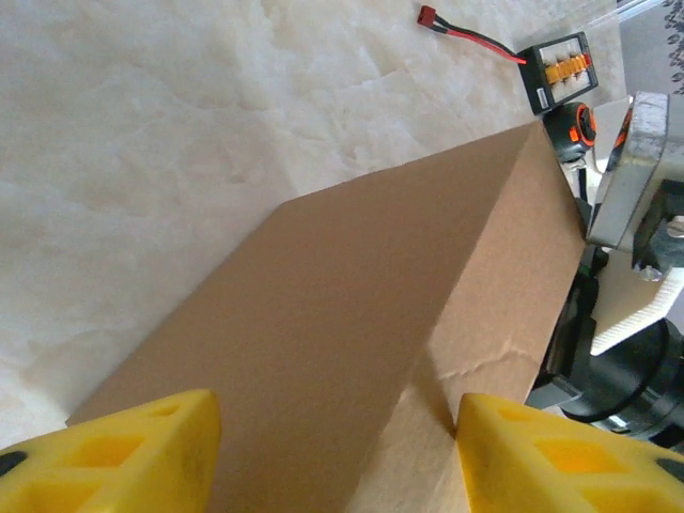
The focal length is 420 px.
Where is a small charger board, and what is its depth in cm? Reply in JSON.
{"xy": [557, 72], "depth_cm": 43.1}
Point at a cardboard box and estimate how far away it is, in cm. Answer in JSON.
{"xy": [433, 262], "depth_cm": 11.6}
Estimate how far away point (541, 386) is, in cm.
14.8
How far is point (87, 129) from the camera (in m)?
0.192
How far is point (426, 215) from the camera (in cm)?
13.8
